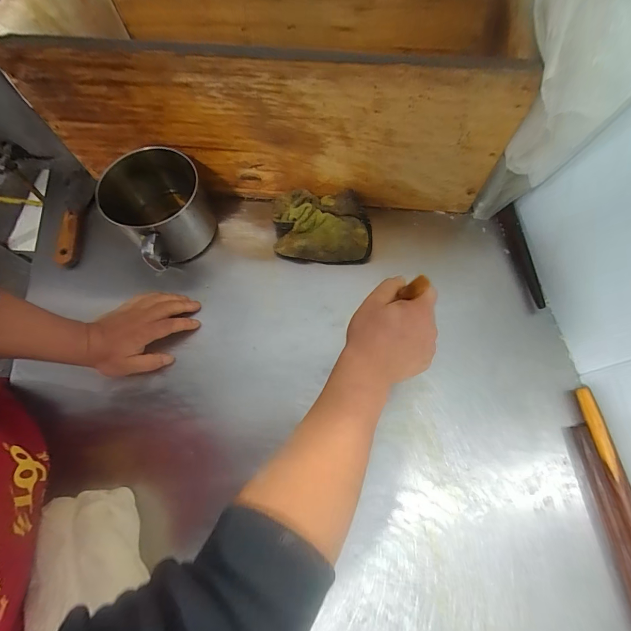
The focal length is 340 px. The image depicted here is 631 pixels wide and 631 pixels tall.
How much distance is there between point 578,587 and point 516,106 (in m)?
0.548

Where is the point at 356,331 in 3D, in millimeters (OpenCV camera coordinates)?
(40, 15, 335)

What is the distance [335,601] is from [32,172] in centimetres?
111.1

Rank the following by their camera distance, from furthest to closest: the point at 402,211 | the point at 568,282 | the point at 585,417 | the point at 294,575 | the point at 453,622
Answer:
the point at 402,211
the point at 568,282
the point at 585,417
the point at 453,622
the point at 294,575

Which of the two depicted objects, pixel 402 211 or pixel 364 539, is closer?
pixel 364 539

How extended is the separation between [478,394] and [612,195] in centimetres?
29.6

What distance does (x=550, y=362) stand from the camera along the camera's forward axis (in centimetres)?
48.3

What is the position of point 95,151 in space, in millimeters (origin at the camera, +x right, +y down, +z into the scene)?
(-337, -252, 519)

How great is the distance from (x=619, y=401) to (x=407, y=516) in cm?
32.1

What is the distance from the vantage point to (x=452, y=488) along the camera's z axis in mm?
423

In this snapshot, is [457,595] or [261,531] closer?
[261,531]

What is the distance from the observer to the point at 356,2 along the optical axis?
0.464 m

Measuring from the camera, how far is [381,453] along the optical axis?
1.454 feet

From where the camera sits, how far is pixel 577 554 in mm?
395

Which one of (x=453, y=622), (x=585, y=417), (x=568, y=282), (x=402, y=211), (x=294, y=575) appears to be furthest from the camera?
(x=402, y=211)

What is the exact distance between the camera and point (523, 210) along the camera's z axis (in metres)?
0.514

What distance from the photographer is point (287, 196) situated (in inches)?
21.24

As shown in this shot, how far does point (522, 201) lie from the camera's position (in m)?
0.510

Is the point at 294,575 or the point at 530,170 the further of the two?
the point at 530,170

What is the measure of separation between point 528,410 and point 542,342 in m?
0.102

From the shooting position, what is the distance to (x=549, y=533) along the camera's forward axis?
15.92 inches

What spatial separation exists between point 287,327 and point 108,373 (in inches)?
9.84

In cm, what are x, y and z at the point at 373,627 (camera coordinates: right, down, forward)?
(6.4, 34.5, 38.0)
